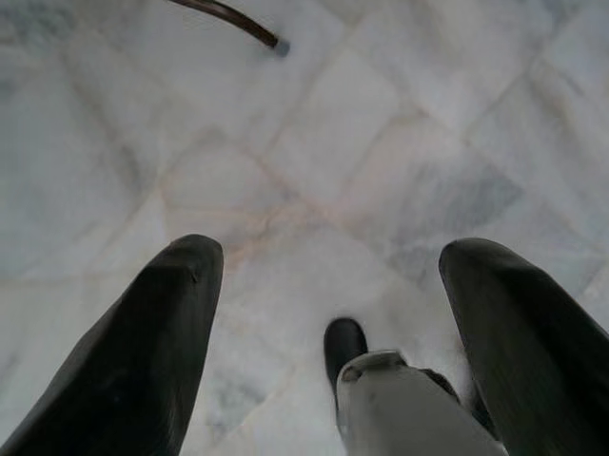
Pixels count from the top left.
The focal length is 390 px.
- camera depth of the spot at <271, 237>: 653 mm
- point-to-point distance the spot at <54, 13>–the spot at <485, 93>: 825 mm
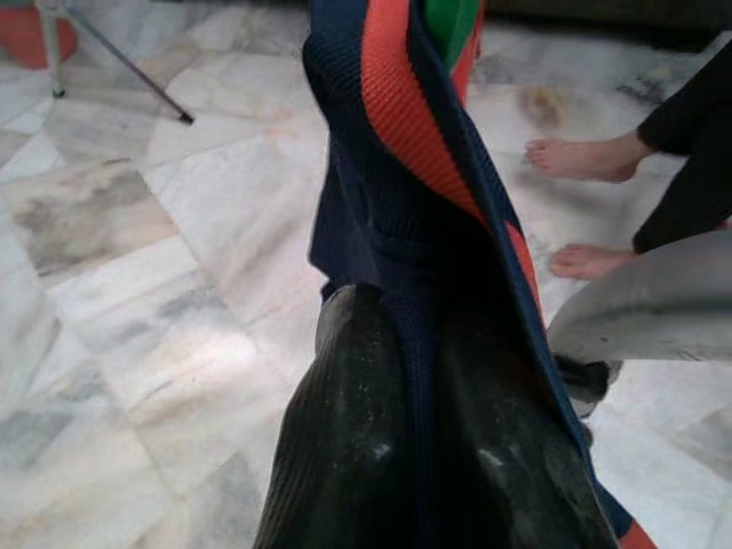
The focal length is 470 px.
- camera depth of the spot at <133, 523>: 794 mm
- point-to-point distance the spot at <423, 333>–the spot at <702, 462>: 1055 mm
